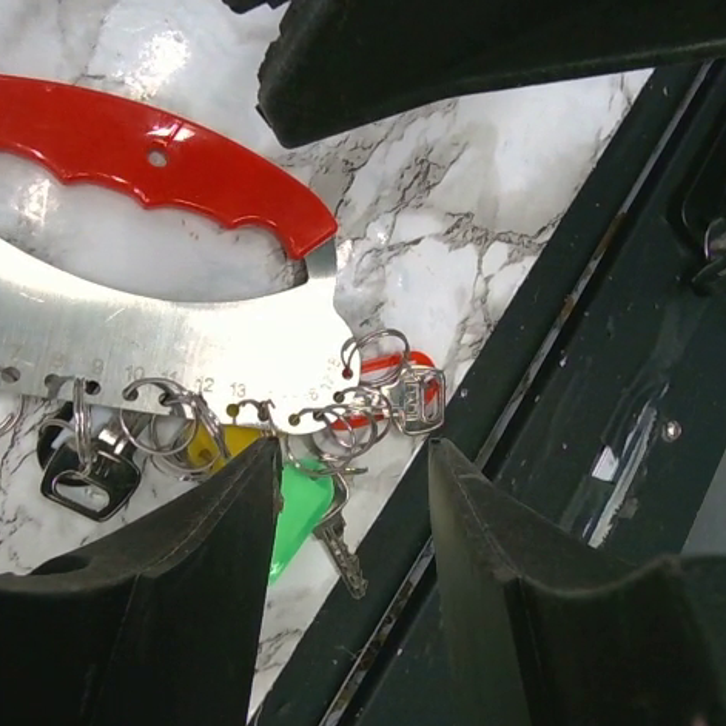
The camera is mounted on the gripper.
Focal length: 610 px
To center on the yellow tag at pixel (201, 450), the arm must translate left.
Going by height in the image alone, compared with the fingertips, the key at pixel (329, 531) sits lower.
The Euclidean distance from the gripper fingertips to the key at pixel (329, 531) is 7.1 cm.
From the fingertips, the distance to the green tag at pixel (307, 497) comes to 6.0 cm.
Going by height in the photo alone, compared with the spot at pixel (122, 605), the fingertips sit higher.
